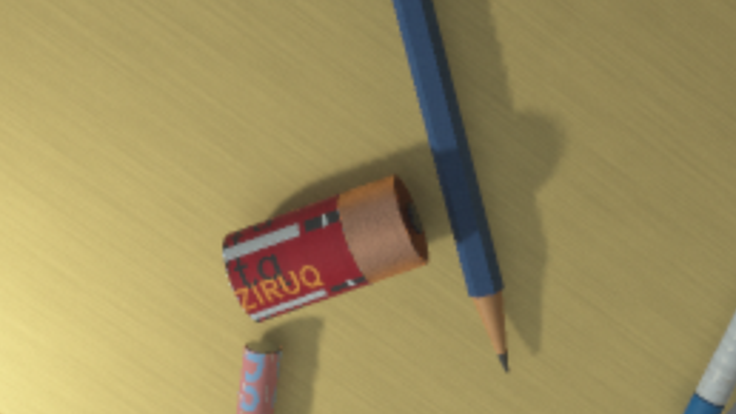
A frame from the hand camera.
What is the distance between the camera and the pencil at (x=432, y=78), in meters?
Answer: I'd estimate 0.317 m.
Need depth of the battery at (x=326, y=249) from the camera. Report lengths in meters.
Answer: Its depth is about 0.314 m.
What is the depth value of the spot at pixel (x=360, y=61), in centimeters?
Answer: The camera is 32.8 cm from the spot at pixel (x=360, y=61).
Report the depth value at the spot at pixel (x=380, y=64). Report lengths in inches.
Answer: That's 12.9 in.
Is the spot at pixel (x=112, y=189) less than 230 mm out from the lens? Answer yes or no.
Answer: No
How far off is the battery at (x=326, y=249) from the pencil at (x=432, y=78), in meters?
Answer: roughly 0.053 m
